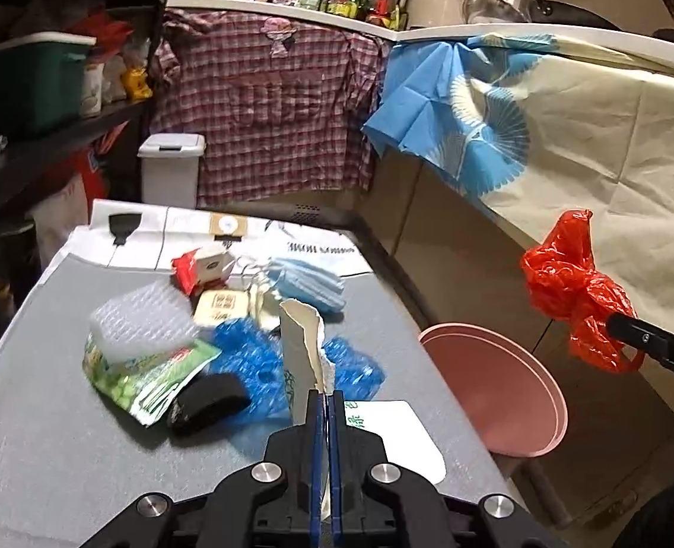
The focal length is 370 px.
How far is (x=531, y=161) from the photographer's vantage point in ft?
1.86

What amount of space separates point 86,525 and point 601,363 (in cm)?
38.0

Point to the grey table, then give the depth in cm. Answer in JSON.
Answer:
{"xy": [48, 468], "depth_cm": 17.5}

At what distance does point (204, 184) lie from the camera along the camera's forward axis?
1204 mm

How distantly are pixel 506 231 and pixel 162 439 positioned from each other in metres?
0.62

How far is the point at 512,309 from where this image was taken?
65.6 cm

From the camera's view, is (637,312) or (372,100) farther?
(372,100)

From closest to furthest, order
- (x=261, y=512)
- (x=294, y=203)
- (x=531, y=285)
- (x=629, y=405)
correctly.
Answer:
1. (x=261, y=512)
2. (x=531, y=285)
3. (x=629, y=405)
4. (x=294, y=203)

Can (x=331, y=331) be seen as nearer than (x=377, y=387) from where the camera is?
No

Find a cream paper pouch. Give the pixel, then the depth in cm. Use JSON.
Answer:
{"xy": [300, 347], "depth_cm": 14.2}

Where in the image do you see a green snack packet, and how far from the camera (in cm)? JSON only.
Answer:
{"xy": [148, 379], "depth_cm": 24.6}

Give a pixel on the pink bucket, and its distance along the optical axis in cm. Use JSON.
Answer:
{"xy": [498, 390], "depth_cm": 54.8}

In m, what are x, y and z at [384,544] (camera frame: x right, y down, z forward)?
(0.010, 0.055, 0.060)

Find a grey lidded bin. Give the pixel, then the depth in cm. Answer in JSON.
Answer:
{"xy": [168, 168], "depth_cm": 94.4}

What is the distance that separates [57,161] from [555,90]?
804mm

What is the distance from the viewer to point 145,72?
92.4 centimetres

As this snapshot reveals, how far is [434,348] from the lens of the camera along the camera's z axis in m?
0.53

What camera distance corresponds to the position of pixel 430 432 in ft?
0.97

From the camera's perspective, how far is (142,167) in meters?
0.92

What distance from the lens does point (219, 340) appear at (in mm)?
319

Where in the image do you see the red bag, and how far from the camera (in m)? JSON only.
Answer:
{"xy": [572, 284], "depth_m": 0.244}

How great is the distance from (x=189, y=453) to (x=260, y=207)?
47.78 inches

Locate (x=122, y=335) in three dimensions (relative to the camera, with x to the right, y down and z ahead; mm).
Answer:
(-165, 44, 244)
